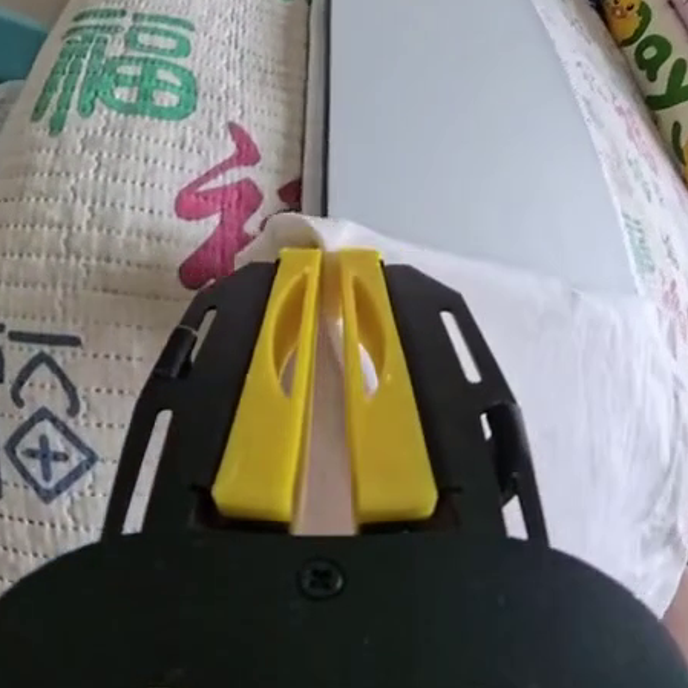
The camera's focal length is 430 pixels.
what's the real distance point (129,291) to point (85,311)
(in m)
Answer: 0.020 m.
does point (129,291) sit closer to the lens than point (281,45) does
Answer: Yes.
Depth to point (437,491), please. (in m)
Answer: 0.071 m.
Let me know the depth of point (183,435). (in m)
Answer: 0.075 m.
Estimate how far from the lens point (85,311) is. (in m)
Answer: 0.154 m.
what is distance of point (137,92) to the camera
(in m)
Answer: 0.180 m.
